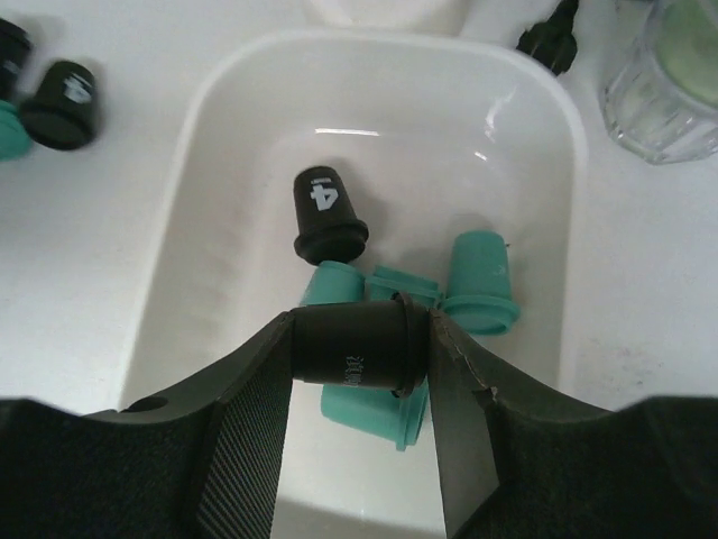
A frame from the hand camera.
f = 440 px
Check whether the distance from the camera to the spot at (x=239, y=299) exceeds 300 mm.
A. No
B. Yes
A. No

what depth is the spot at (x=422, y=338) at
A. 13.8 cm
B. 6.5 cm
A. 13.8 cm

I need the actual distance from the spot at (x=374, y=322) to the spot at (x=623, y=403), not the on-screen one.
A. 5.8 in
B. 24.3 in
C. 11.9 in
A. 5.8 in

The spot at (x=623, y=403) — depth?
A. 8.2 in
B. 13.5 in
A. 8.2 in

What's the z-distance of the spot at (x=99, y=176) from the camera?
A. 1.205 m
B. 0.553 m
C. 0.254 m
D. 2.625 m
C. 0.254 m

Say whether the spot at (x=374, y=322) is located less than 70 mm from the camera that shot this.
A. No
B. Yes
A. No

